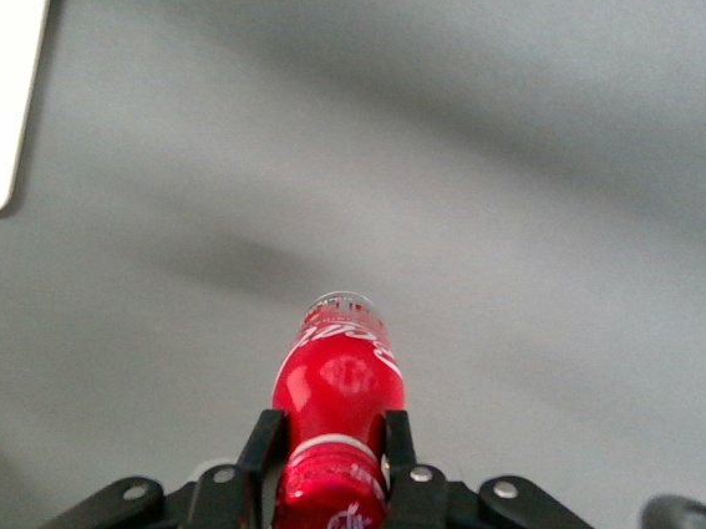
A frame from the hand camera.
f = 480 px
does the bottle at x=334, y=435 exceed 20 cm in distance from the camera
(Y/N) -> N
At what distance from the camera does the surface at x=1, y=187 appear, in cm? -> Approx. 48.7 cm
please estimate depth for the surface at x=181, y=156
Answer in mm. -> Approx. 474 mm
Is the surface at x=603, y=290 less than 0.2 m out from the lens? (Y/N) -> N
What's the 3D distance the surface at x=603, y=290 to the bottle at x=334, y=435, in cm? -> Approx. 45.0 cm
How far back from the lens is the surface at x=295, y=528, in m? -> Approx. 0.109 m
